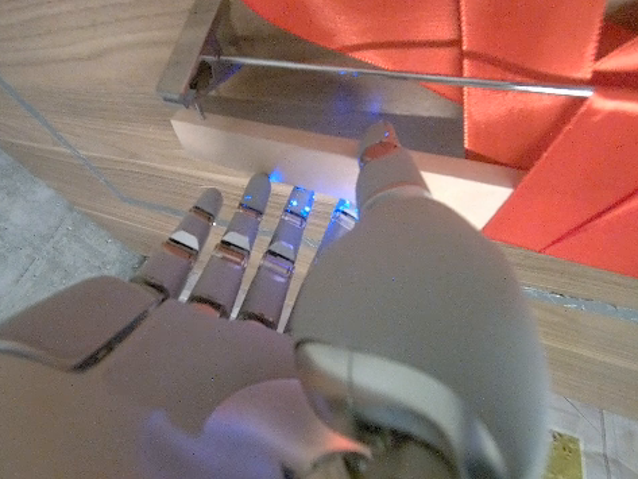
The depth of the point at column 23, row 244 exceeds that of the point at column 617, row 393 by 10.9 cm.
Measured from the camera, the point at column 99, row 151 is 31.6 cm away.
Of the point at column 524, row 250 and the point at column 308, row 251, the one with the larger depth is the point at column 308, row 251.
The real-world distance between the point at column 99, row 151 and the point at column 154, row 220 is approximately 14.5 cm.
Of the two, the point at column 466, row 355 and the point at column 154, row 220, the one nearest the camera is the point at column 466, row 355.
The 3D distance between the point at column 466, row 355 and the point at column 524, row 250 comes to 20.7 cm.
